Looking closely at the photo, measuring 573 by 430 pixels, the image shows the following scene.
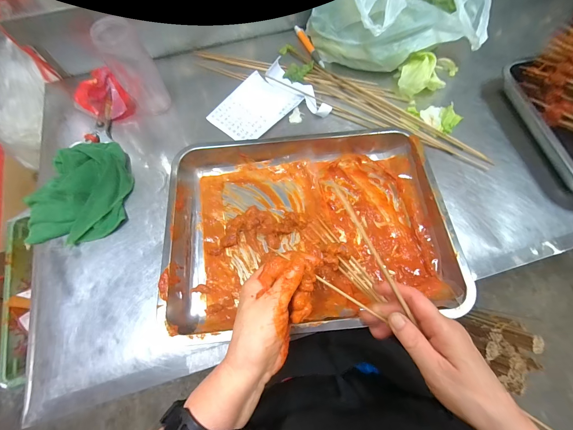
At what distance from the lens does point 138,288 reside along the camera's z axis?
0.388 metres

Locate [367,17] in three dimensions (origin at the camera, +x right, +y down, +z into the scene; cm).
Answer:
(12.6, -30.9, 42.0)

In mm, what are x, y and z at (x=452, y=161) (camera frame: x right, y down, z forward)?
(287, -91, 462)

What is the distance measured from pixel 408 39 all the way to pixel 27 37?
678 millimetres

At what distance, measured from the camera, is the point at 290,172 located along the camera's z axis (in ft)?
1.485

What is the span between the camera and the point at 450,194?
1.450ft

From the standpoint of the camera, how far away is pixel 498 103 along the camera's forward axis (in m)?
0.529

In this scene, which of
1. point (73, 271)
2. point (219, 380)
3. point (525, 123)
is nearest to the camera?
point (219, 380)

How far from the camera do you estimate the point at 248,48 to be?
22.74 inches

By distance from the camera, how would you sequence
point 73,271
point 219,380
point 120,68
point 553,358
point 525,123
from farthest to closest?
point 553,358 > point 525,123 > point 120,68 > point 73,271 > point 219,380

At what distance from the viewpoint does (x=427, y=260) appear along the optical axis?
383 millimetres

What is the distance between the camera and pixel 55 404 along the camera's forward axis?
33.8 cm

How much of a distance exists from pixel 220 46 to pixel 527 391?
1364 mm

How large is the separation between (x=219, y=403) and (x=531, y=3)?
3.884 ft

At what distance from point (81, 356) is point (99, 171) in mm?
261

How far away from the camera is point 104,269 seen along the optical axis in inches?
15.65

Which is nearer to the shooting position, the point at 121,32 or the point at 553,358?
the point at 121,32

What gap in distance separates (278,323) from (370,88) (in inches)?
18.95

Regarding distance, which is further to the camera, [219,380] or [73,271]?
[73,271]

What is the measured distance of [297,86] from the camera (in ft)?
1.708

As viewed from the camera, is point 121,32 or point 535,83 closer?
point 121,32

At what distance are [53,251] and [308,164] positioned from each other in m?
0.415

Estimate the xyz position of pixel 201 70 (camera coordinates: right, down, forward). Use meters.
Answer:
(-0.174, -0.297, 0.550)
